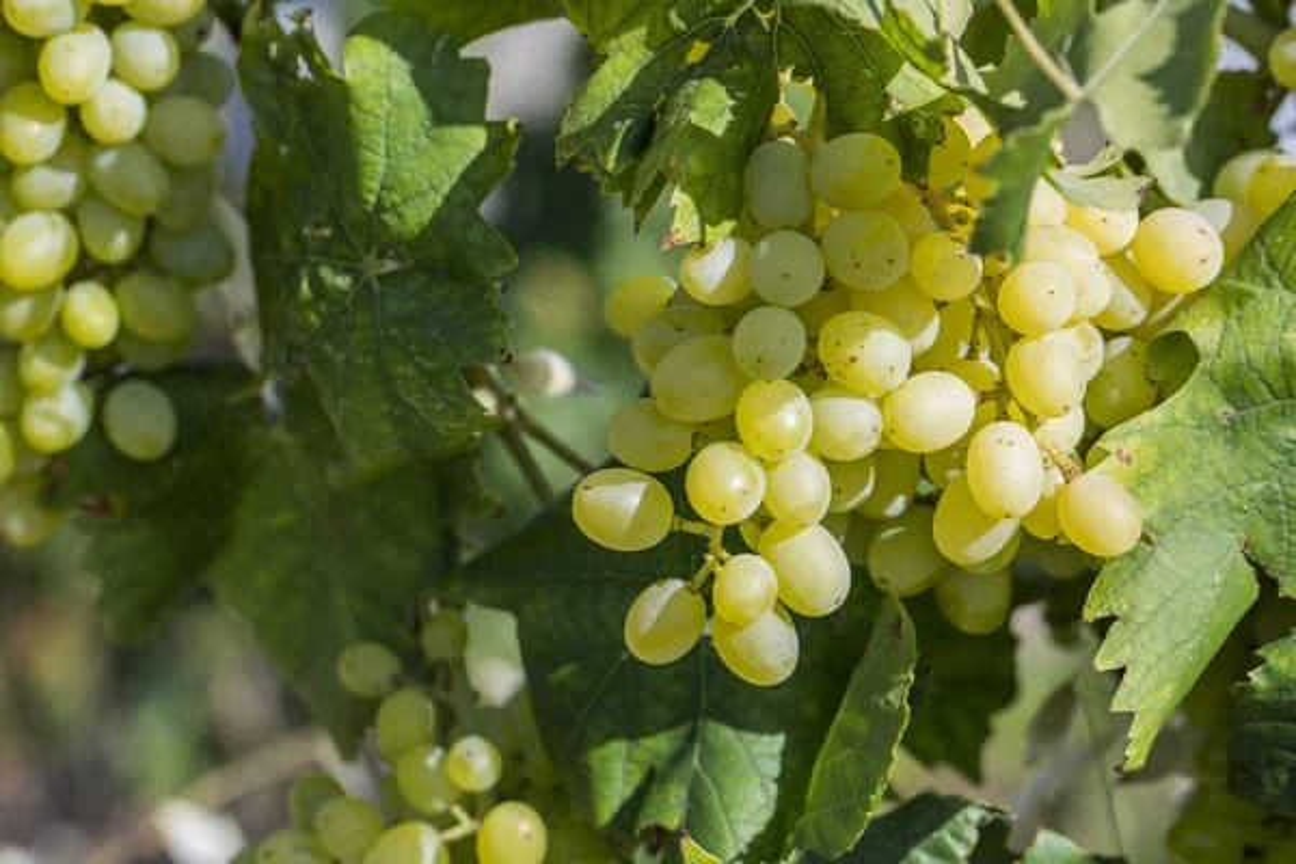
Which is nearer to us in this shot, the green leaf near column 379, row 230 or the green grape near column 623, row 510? green grape
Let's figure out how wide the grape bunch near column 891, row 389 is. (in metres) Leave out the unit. 0.105
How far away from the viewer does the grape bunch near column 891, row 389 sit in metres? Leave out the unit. 0.422
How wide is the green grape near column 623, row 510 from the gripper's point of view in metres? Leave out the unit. 0.016
